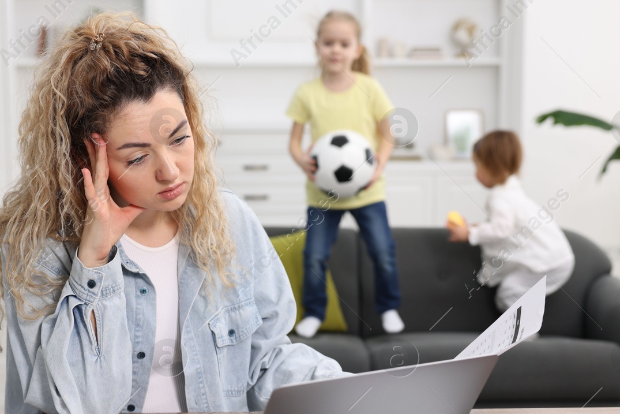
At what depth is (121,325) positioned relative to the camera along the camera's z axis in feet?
3.82

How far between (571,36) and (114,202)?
4191 mm

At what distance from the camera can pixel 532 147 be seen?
486 centimetres

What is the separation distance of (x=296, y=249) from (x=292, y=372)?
5.46 feet

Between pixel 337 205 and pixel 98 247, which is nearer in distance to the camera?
pixel 98 247

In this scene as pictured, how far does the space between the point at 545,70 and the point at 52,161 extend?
4127mm

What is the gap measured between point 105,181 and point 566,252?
2034 millimetres

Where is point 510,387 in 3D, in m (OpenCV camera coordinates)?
(0.62, 0.56, 2.43)

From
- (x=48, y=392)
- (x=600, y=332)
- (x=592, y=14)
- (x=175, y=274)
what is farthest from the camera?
(x=592, y=14)

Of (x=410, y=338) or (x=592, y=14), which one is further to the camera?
(x=592, y=14)

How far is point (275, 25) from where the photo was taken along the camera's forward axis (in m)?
5.07

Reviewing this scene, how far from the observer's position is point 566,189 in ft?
16.0

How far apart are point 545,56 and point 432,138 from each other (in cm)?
89

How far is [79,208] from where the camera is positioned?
48.4 inches

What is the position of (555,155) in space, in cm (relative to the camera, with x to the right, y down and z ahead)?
(149, -31, 486)

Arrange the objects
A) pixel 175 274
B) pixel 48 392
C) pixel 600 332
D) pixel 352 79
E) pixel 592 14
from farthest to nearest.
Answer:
1. pixel 592 14
2. pixel 352 79
3. pixel 600 332
4. pixel 175 274
5. pixel 48 392

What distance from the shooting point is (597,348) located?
246 centimetres

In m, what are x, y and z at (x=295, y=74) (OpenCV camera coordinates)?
(-0.10, -0.86, 5.17)

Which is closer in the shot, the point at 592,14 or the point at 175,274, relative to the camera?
the point at 175,274

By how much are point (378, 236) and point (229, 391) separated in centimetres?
172

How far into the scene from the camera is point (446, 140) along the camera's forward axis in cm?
523

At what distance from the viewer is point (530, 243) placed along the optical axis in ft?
9.05

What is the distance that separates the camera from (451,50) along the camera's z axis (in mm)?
5245
